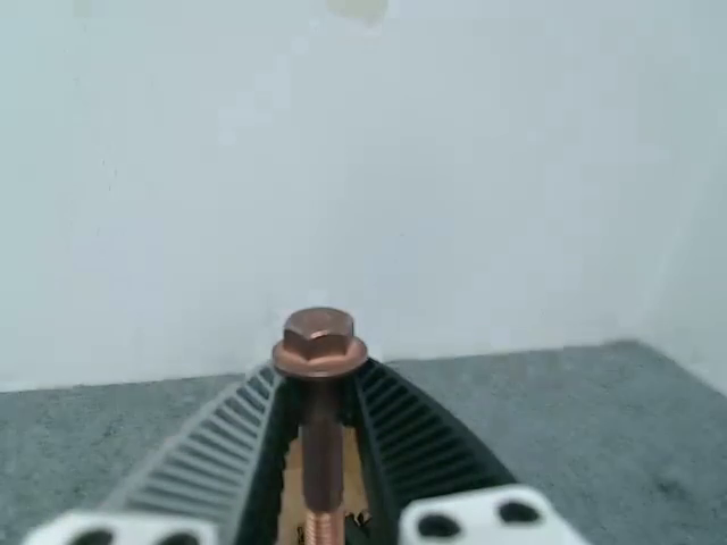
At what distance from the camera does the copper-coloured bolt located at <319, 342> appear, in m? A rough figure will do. Close to 0.11 m.
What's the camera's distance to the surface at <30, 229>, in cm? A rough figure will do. Its depth is about 38 cm.
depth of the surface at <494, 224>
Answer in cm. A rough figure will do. 55 cm.
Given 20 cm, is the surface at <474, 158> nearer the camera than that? no
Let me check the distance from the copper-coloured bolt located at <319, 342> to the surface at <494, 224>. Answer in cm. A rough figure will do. Looks like 47 cm.
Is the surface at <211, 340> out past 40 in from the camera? no
